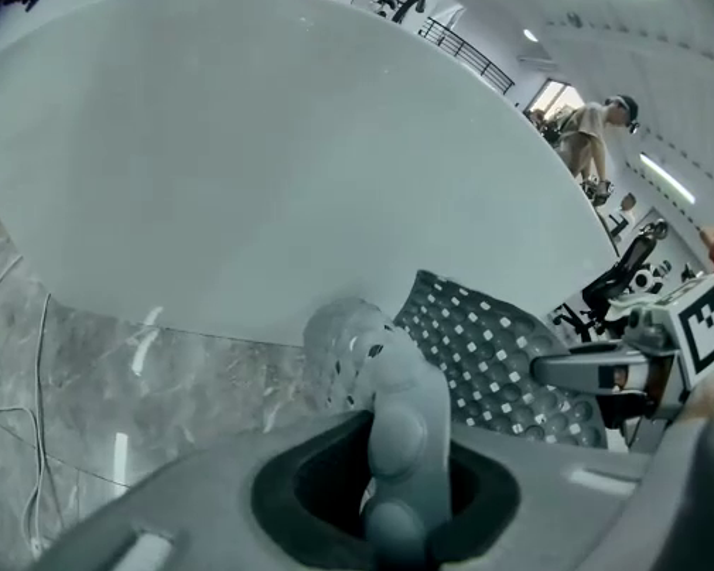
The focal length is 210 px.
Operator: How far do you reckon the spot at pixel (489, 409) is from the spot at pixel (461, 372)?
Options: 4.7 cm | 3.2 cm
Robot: 4.7 cm
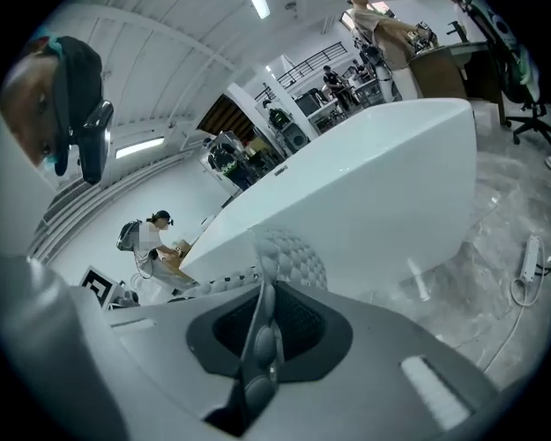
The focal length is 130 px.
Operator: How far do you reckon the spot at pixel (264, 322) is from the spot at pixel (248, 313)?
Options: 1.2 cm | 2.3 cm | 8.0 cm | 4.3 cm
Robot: 2.3 cm
